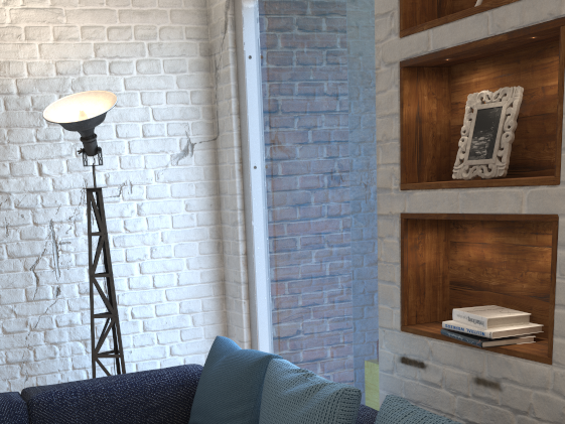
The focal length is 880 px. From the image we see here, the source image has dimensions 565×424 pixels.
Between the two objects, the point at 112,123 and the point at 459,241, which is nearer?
the point at 459,241

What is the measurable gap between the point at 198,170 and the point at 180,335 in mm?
847

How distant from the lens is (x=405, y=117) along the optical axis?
2.83m

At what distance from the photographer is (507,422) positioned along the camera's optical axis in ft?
7.88

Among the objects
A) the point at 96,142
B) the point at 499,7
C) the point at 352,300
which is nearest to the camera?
the point at 499,7

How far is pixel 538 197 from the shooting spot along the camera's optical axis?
2.30m

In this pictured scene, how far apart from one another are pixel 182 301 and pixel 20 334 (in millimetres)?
861

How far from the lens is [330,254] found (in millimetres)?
3834

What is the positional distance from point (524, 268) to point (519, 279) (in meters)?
0.04

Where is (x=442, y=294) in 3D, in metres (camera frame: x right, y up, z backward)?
(0.52, -0.27, -2.91)

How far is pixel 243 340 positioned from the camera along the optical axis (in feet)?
14.8

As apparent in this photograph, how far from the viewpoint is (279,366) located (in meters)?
2.97

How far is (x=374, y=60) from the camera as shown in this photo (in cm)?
348

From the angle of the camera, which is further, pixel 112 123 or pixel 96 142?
pixel 112 123

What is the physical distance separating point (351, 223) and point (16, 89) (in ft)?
5.69

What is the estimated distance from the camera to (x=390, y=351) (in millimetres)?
2925

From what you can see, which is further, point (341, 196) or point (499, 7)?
point (341, 196)

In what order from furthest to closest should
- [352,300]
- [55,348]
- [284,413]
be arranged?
[55,348] → [352,300] → [284,413]

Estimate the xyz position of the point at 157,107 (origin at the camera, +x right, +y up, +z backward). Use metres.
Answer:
(-0.62, 0.50, -4.54)

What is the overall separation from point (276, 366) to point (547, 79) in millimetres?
1190

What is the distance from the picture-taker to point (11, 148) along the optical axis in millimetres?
4224

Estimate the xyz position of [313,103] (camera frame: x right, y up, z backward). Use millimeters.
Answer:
(125, 439, -3916)

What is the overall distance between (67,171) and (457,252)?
2.18 metres
